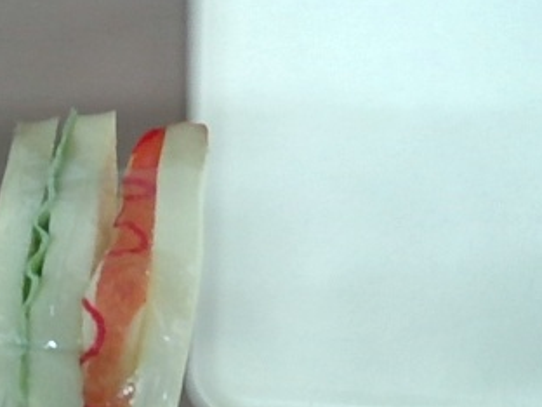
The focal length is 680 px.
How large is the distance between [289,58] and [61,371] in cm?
22.9

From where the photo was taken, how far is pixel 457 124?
33.0cm

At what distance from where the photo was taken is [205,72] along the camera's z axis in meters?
0.319

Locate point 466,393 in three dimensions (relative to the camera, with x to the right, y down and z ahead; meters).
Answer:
(0.098, 0.097, 0.365)

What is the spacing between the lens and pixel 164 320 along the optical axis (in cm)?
12.6

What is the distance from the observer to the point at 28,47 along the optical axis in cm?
31.3

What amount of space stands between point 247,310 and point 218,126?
0.317 ft

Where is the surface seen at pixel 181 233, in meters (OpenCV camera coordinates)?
(-0.018, 0.006, 0.136)

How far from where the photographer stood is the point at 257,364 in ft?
1.176

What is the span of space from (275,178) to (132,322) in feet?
0.702

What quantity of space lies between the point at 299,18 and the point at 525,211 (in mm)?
141

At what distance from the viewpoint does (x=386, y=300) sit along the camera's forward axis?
35.1cm

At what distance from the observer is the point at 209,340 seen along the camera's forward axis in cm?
35.5

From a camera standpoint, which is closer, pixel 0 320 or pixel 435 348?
pixel 0 320

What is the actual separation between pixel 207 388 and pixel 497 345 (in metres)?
0.149

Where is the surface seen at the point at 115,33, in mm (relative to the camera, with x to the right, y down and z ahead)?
(-74, -81, 314)

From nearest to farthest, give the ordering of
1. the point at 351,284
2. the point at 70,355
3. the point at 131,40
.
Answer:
the point at 70,355 < the point at 131,40 < the point at 351,284

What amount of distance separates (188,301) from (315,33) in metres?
0.215

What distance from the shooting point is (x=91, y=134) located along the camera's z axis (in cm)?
15.0

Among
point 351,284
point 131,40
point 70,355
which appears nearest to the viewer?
point 70,355

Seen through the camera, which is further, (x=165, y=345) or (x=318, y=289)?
(x=318, y=289)

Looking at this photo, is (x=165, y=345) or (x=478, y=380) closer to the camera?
(x=165, y=345)

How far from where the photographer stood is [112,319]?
123mm
